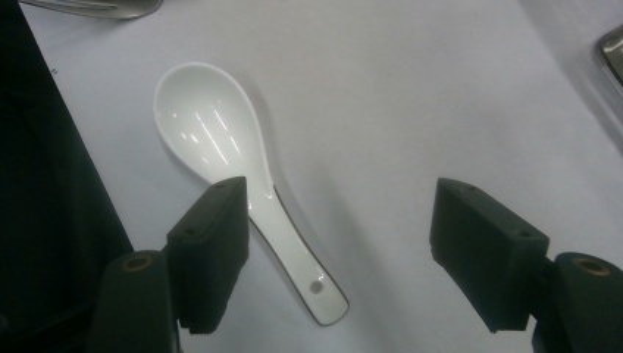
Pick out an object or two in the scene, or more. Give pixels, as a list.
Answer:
- white ceramic spoon (237, 172)

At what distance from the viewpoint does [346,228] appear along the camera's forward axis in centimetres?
15.6

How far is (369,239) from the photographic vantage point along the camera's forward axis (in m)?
0.156

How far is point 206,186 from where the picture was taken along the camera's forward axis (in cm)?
15.6

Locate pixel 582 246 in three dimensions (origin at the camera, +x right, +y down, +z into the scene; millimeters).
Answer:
(138, 35, 160)

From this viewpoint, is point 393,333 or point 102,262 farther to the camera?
point 102,262

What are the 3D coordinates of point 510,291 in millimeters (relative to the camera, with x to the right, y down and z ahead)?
(43, 24, 68)

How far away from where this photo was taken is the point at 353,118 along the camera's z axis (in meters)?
0.164

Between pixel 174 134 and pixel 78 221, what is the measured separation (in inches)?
3.71

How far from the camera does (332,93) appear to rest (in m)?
0.166

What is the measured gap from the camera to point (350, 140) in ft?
0.533

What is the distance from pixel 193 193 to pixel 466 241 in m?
0.122

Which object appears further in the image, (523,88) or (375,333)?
(523,88)

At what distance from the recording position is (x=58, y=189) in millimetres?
183

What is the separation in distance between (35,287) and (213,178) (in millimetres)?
126

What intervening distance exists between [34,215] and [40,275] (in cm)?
3.4

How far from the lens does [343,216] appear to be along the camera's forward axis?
0.157m

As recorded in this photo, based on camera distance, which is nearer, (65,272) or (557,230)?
(557,230)
